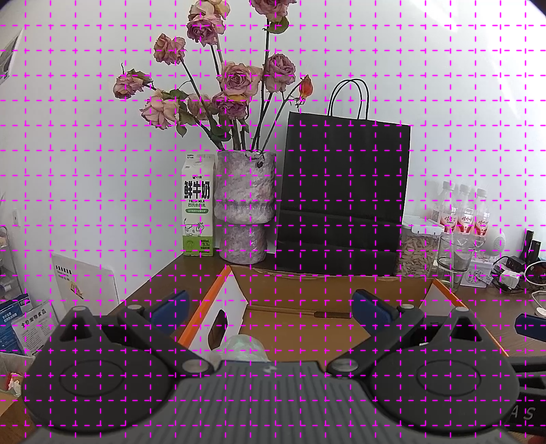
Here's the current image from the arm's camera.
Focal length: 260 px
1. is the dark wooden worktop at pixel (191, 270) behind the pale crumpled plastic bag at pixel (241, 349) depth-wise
yep
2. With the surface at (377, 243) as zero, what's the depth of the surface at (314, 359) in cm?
approximately -21.4 cm
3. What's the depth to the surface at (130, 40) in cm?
approximately 56.4 cm
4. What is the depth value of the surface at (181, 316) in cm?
approximately 12.2 cm
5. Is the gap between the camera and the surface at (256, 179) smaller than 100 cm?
yep
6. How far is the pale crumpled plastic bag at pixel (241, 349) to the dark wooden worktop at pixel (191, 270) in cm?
approximately 32.7 cm
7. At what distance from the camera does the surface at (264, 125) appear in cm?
approximately 57.0 cm
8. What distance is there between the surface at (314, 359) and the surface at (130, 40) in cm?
approximately 96.6 cm
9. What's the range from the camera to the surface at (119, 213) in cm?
approximately 71.3 cm
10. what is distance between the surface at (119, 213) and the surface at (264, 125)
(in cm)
approximately 53.1 cm
